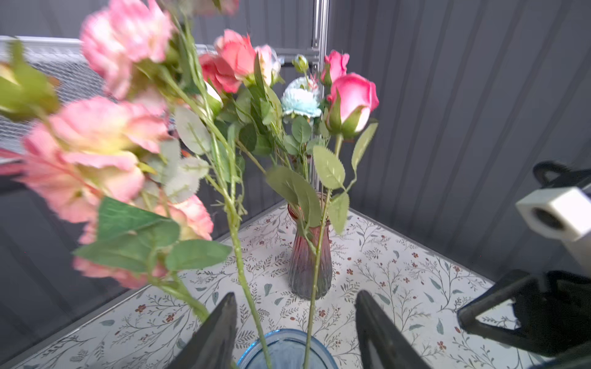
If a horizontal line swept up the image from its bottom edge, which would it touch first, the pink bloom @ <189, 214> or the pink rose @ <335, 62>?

the pink bloom

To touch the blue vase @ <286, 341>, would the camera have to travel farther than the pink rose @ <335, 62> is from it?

no

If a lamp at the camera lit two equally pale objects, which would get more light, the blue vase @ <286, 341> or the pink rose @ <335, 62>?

the blue vase

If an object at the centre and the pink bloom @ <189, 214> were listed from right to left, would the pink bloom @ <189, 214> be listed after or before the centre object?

after

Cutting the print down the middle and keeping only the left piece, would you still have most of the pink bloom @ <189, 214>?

yes

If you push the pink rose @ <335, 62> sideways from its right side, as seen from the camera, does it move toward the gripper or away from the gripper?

toward the gripper

